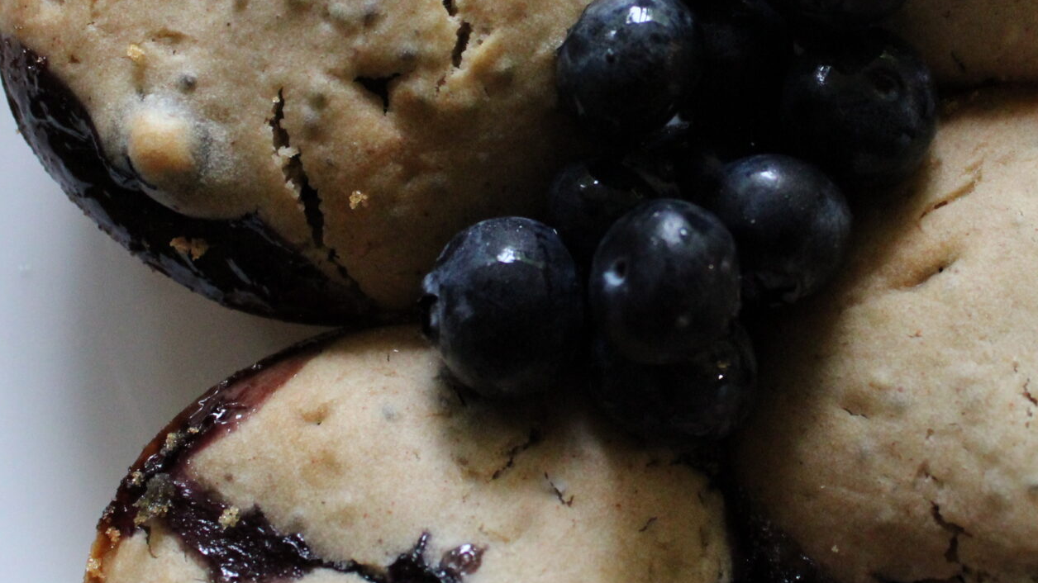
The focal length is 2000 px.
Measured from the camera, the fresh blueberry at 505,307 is 18.5 cm away.
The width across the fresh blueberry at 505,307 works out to 1.7 cm.
